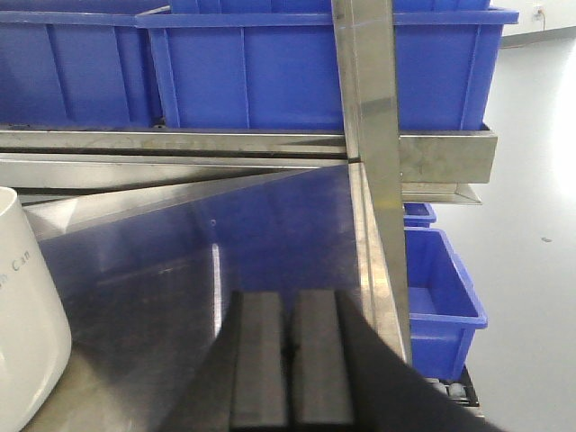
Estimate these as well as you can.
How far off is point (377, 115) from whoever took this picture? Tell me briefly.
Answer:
Close to 49.6 cm.
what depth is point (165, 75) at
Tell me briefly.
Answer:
Roughly 58.8 cm from the viewpoint.
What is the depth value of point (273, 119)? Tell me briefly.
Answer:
About 57.9 cm from the camera.
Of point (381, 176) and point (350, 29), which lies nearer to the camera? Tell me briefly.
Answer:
point (350, 29)
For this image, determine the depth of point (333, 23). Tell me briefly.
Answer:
It's roughly 50.9 cm from the lens.
